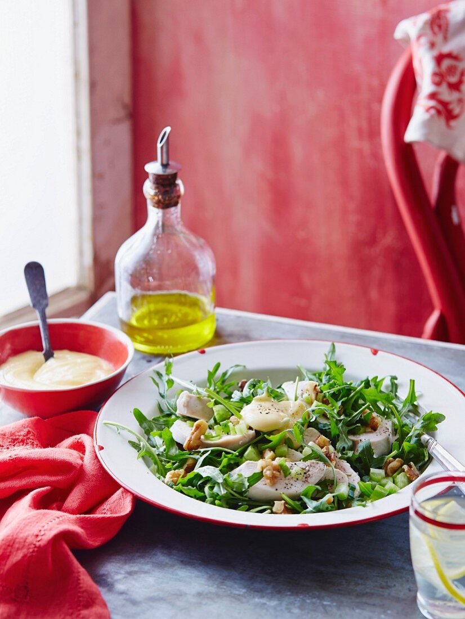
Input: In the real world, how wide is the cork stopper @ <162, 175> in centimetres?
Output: roughly 2.6 cm
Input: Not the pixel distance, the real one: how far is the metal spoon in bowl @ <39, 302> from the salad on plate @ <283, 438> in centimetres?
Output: Looks like 28.5 cm.
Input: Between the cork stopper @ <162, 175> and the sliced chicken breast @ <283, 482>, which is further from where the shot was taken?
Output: It's the cork stopper.
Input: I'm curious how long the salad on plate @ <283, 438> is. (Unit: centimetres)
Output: I'd say 24.9 cm.
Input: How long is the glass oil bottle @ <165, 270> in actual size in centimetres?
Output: Around 21.1 cm long.
